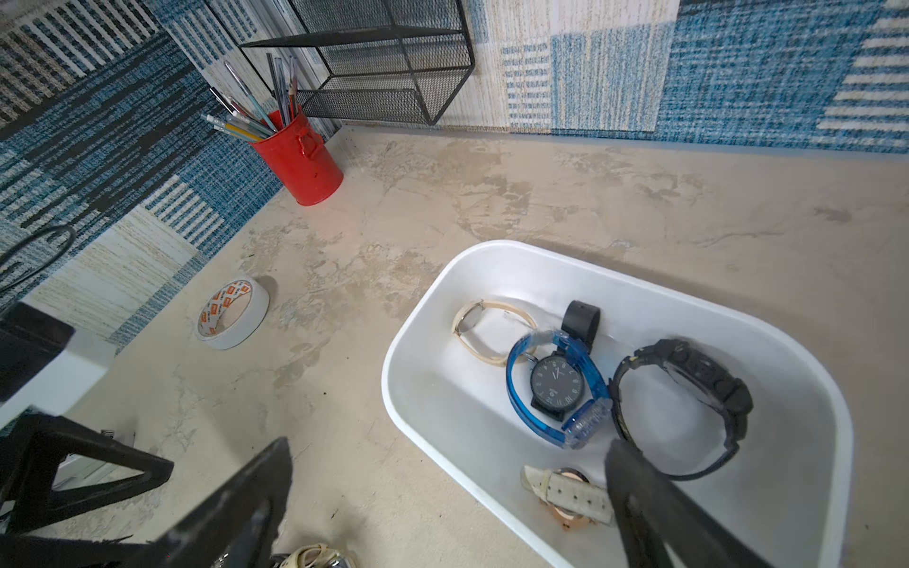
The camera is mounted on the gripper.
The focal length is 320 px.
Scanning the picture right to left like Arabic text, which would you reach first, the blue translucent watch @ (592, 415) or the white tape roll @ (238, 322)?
the blue translucent watch

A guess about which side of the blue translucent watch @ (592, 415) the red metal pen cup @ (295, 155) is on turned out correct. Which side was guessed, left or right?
left

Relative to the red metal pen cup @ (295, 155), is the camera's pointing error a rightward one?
yes

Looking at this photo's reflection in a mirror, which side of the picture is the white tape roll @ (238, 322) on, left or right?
right

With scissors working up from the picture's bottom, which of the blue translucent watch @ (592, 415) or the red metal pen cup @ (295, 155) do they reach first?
the blue translucent watch

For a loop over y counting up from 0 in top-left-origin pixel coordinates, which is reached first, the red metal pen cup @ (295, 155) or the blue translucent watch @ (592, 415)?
the red metal pen cup

